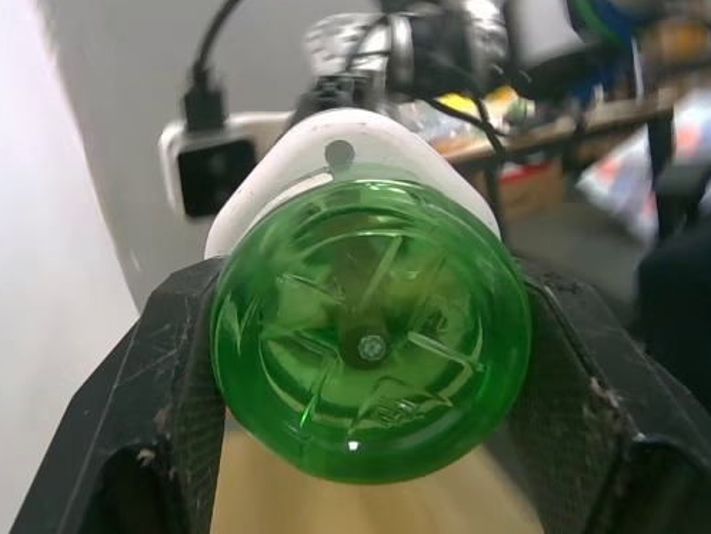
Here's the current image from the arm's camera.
gripper aperture needed for the translucent green liquid bottle at pixel [373, 314]?
Answer:
0.042 m or so.
camera to the translucent green liquid bottle at pixel [373, 314] distance pls
Answer:
Roughly 0.077 m.
